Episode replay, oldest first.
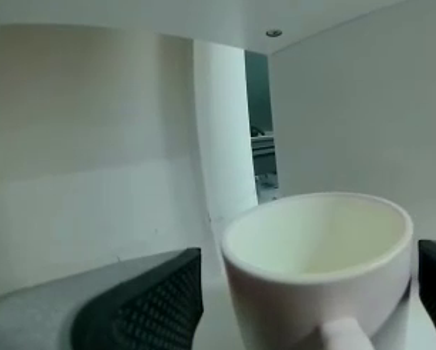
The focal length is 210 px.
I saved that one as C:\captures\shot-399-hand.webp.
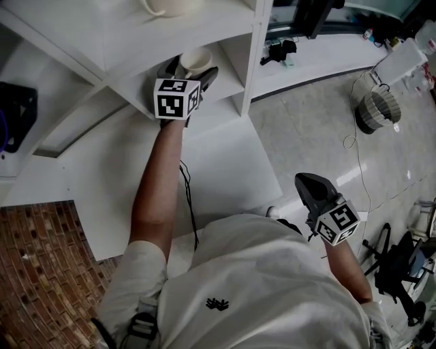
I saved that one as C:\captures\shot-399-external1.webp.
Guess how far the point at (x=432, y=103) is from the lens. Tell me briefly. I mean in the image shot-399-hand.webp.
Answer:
Somewhere near 8.9 cm.
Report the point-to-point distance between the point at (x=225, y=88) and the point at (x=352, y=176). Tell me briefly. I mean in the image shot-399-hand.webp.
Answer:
Close to 22.2 cm.
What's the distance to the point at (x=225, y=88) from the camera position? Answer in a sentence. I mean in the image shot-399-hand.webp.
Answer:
Its depth is about 30.6 cm.
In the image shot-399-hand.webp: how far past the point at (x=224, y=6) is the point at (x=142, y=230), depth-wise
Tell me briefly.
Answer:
Estimated 14.1 cm.
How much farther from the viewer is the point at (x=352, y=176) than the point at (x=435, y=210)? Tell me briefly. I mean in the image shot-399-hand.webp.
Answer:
6.1 cm.
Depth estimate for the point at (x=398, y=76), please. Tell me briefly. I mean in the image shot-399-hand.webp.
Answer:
About 10.7 cm from the camera.
